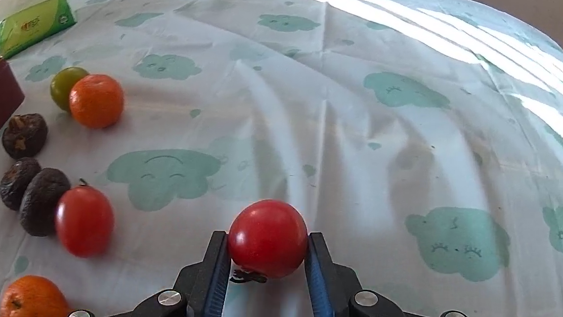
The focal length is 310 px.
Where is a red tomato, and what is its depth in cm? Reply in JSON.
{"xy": [268, 236], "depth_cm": 10.5}
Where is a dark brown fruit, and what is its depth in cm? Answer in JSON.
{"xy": [46, 189], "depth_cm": 12.5}
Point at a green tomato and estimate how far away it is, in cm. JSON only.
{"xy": [67, 77], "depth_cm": 19.0}
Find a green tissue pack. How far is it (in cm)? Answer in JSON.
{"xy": [29, 23], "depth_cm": 30.2}
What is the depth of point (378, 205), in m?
0.149
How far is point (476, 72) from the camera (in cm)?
24.3
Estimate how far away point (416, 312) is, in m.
0.112
